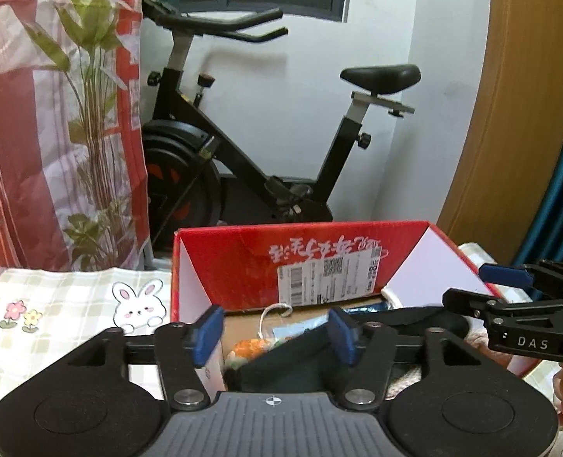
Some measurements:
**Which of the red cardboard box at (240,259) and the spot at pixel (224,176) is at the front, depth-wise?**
the red cardboard box at (240,259)

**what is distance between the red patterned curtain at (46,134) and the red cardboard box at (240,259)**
465 millimeters

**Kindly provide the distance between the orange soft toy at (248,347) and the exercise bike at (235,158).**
752 millimeters

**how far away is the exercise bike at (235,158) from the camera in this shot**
926 millimeters

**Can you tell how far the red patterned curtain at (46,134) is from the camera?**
394 millimeters

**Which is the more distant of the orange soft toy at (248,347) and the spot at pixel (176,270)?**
the orange soft toy at (248,347)

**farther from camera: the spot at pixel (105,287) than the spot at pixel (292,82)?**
no

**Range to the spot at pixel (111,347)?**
74 millimeters

